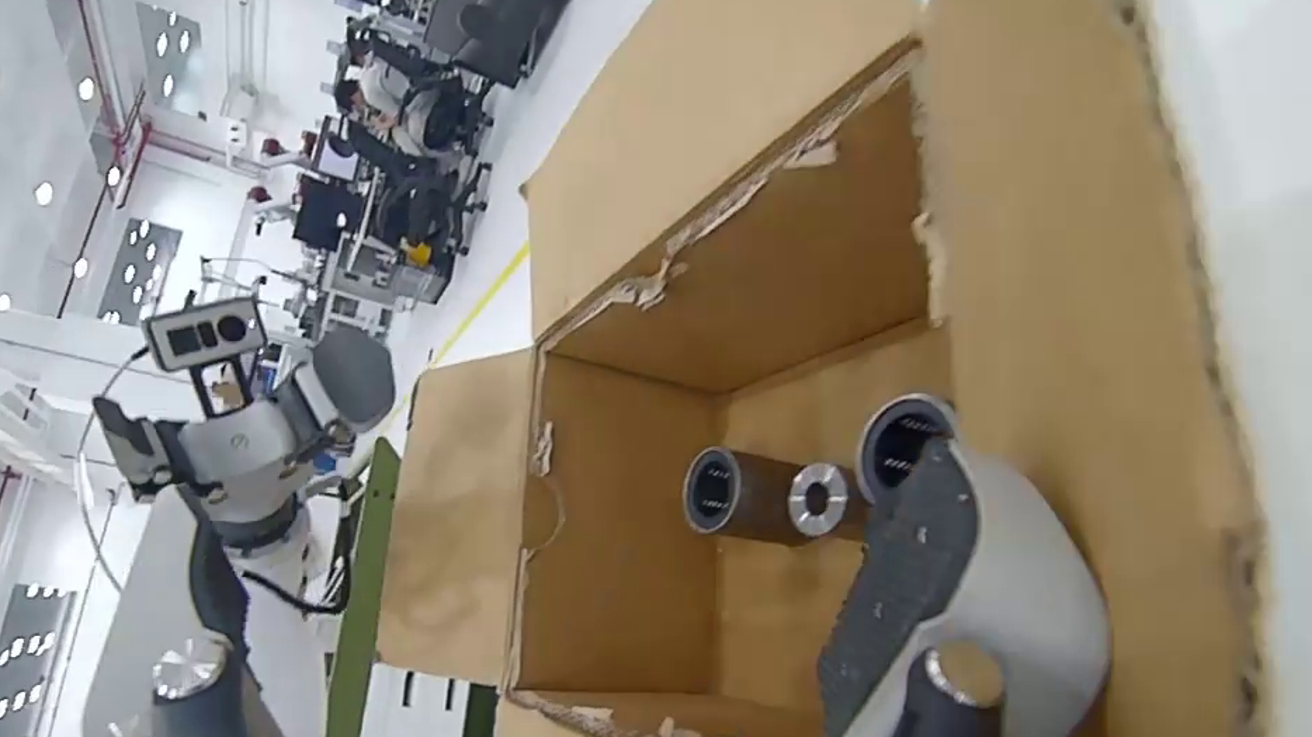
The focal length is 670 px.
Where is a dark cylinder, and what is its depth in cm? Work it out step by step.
Position in the image: (735, 493)
Edges: (742, 536), (753, 455)
Size in the image = √((753 - 742)² + (536 - 455)²) = 82 px
Physical size ≈ 4.7 cm
Distance = focal length · physical size / size in the image = 670 · 4.7 / 82 = 38.4 cm
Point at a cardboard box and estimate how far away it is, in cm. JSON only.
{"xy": [809, 200], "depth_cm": 27.3}
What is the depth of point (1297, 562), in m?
0.207
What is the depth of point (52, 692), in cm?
582.6
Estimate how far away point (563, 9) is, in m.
3.253
